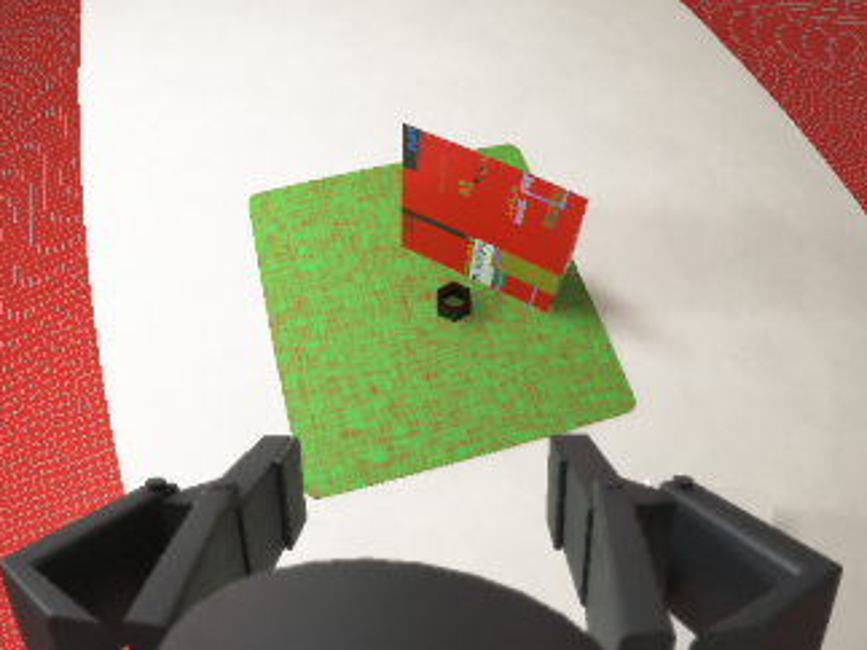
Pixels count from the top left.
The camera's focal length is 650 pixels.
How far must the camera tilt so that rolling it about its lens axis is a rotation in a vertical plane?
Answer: 61 degrees.
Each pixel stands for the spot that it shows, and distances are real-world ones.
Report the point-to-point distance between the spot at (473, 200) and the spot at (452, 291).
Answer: 3 inches.
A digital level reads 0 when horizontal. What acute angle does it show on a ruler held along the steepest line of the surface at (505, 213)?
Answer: 90 degrees.
